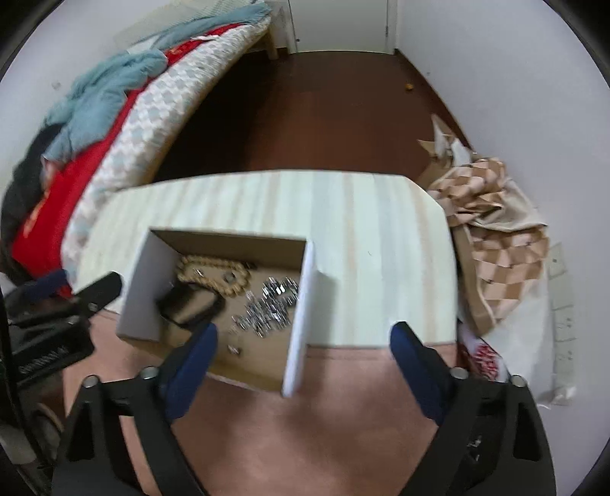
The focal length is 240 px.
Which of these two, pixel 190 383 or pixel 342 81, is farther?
pixel 342 81

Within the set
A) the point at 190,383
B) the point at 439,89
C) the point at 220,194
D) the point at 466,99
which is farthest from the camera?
the point at 439,89

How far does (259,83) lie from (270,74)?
0.157 meters

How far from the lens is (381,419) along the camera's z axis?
0.595ft

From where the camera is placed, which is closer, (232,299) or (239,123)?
(232,299)

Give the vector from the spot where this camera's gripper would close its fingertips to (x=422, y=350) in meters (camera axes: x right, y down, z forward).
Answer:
(0.047, 0.000, -0.048)

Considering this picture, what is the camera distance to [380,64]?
128.1 centimetres

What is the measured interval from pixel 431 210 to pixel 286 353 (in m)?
0.226

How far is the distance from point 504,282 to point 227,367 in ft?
2.038

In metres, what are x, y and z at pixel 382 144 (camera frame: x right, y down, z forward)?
(0.350, -0.511, 0.914)

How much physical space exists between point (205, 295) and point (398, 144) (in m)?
1.016

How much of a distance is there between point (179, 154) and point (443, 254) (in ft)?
4.157

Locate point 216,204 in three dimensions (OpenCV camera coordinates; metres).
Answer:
(-0.117, -0.074, 0.296)

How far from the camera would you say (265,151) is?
95.4 cm

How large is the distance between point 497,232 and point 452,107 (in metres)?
0.851

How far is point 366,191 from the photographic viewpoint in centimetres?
27.4

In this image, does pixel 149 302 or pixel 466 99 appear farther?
pixel 466 99

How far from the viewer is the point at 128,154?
394mm

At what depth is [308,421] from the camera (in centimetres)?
18.9

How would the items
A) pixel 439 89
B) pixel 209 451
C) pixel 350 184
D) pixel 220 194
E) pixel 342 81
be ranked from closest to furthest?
pixel 209 451
pixel 350 184
pixel 220 194
pixel 439 89
pixel 342 81

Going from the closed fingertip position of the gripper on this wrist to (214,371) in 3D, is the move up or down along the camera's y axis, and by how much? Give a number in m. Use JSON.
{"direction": "down", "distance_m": 0.054}

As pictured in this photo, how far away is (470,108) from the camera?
27.25 inches

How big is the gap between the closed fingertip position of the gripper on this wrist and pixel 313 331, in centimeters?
10.0

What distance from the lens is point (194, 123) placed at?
1138mm

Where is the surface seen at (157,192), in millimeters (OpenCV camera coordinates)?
(-243, -112, 326)

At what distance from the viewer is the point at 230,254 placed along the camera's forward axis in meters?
0.239

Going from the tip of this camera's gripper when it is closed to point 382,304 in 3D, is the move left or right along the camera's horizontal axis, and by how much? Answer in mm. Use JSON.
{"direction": "right", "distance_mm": 78}
